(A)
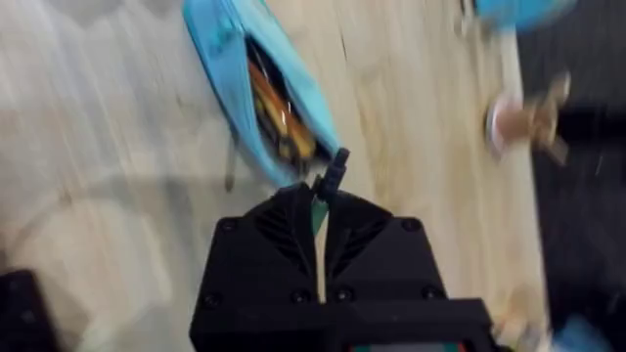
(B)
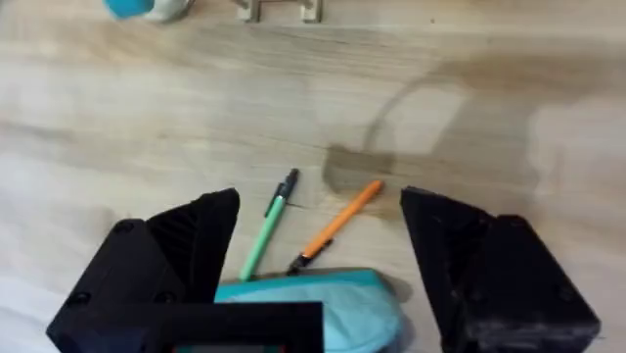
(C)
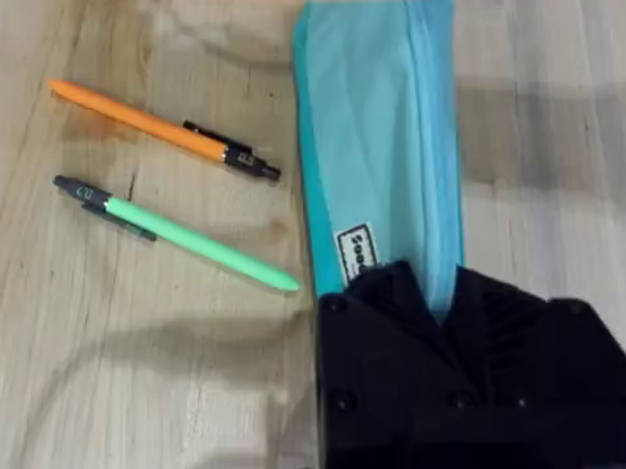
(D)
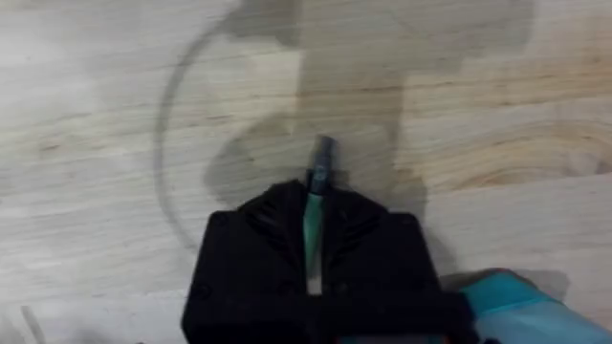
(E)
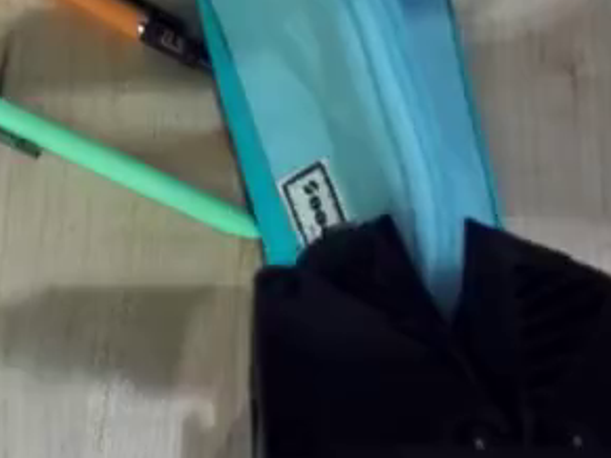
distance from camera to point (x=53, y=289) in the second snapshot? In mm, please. 508 mm
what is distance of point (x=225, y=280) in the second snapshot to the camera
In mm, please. 422 mm
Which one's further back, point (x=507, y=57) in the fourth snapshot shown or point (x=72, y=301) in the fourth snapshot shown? point (x=72, y=301) in the fourth snapshot shown
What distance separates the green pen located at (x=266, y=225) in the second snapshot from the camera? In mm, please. 389 mm
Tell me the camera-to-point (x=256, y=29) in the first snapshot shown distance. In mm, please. 313 mm
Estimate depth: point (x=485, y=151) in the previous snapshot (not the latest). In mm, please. 199 mm
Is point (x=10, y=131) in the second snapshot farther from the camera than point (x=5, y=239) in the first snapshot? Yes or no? yes
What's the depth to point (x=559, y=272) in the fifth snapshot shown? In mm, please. 154 mm
